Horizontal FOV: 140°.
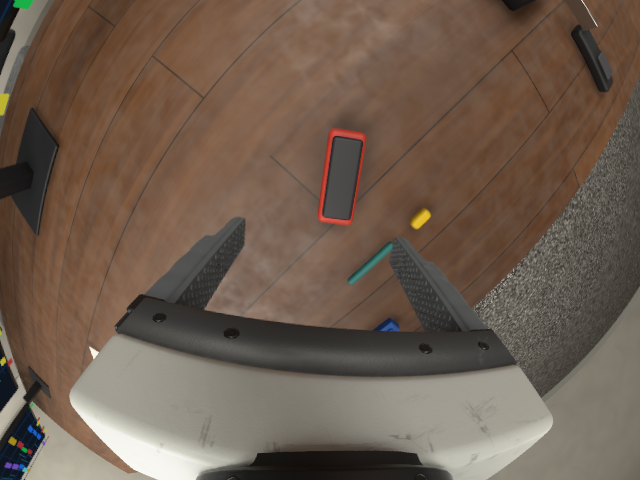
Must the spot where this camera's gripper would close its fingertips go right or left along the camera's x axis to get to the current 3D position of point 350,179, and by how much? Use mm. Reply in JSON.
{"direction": "right", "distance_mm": 40}

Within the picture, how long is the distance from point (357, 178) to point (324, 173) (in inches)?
1.73

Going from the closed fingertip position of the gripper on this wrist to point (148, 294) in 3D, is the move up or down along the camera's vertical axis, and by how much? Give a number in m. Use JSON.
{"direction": "down", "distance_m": 0.022}

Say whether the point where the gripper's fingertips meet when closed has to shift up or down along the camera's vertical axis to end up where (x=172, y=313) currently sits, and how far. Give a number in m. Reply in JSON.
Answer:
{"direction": "down", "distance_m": 0.022}

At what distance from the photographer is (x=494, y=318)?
141.5 centimetres

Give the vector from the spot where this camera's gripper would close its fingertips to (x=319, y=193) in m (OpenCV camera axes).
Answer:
(0.000, -0.070, 0.174)

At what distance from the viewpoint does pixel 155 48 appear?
28.5cm

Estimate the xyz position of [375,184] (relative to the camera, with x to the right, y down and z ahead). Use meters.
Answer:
(0.083, -0.083, 0.377)

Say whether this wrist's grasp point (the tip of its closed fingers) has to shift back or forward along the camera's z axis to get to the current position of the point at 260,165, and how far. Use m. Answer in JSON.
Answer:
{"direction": "forward", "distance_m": 0.158}

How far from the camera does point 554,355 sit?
5.472 ft

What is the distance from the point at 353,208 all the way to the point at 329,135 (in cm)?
10.3

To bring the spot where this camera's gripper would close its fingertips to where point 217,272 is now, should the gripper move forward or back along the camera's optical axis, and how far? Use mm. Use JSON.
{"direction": "back", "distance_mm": 64}

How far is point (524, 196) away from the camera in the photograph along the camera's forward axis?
1.245 feet

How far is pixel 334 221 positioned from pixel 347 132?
12.1 centimetres

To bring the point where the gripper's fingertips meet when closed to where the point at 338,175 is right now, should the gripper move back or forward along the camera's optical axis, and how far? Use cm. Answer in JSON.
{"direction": "forward", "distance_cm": 11.7}

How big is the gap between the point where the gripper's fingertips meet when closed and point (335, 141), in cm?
16.1

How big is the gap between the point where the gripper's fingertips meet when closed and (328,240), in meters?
0.20

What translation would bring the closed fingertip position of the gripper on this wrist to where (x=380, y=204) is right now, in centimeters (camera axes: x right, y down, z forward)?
(9.3, -5.5, 18.0)

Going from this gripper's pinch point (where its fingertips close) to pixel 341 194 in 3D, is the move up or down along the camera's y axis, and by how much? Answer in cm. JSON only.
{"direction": "up", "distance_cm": 6.0}

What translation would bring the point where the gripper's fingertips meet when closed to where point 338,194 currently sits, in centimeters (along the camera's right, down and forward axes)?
(2.4, -6.0, 12.6)
